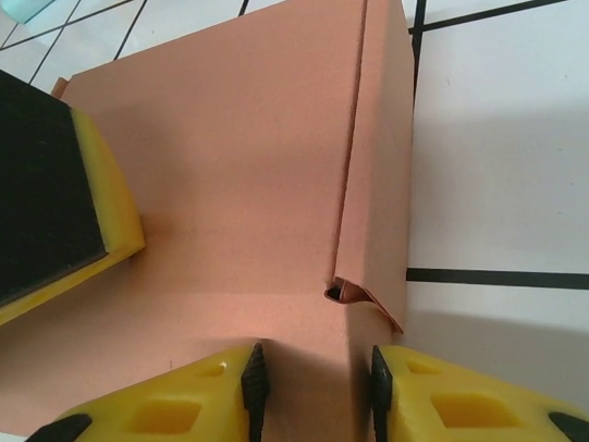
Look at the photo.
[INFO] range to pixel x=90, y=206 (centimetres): 8.9
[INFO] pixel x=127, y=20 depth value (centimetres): 29.9
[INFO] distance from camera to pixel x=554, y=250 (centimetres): 10.7
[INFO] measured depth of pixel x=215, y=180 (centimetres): 12.0
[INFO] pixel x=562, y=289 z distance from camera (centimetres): 10.2
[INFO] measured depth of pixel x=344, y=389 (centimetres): 8.5
